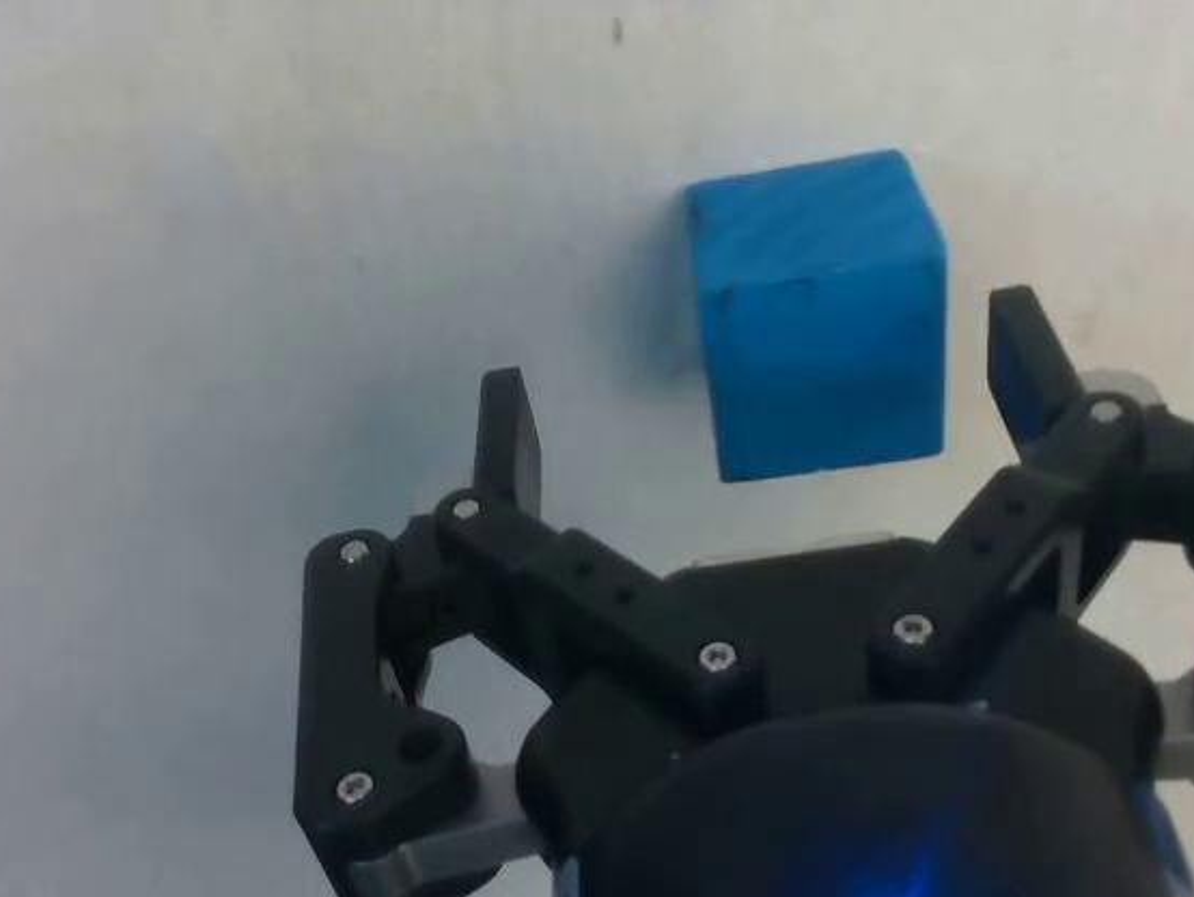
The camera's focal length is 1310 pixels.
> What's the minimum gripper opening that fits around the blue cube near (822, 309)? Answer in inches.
That'd be about 1.9 inches.
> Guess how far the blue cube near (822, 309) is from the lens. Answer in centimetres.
I'd estimate 26.1 centimetres.
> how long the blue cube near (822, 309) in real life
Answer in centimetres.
Estimated 6.9 centimetres.
